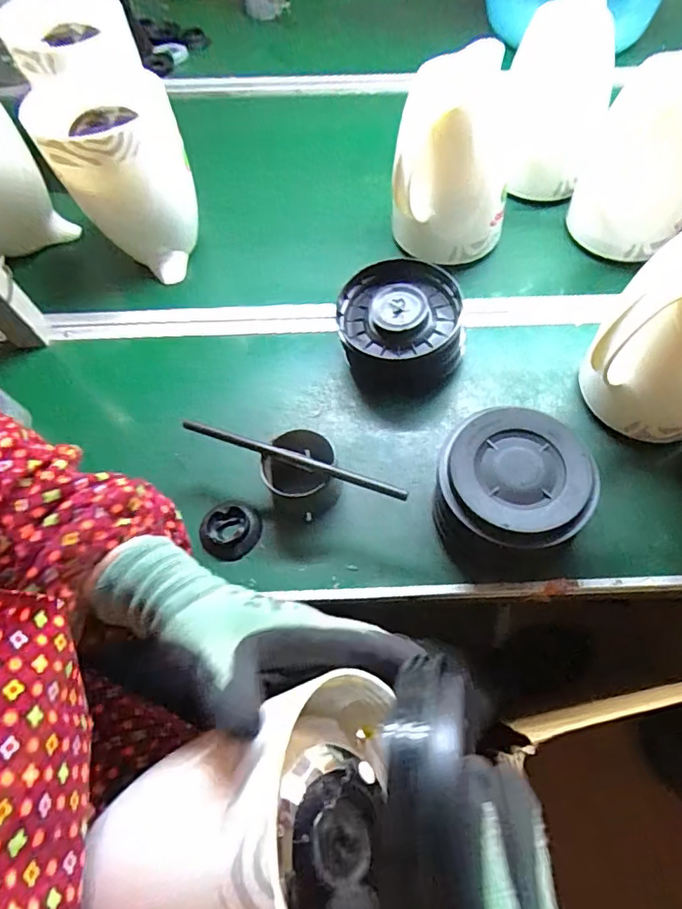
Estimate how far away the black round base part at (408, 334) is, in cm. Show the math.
Opposite edges: (400, 258), (400, 393)
Actual size ≈ 14.7 cm
Size in the image = 393 − 258 = 135 px
Focal length ≈ 520 px
Distance = focal length × actual size ÷ size in the image = 520 × 14.7 ÷ 135 = 56.6 cm
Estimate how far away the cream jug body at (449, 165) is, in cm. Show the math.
Opposite edges: (450, 53), (449, 266)
Actual size ≈ 23.6 cm
Size in the image = √((450 − 449)² + (266 − 53)²) = 213 px
Distance = focal length × actual size ÷ size in the image = 520 × 23.6 ÷ 213 = 57.6 cm
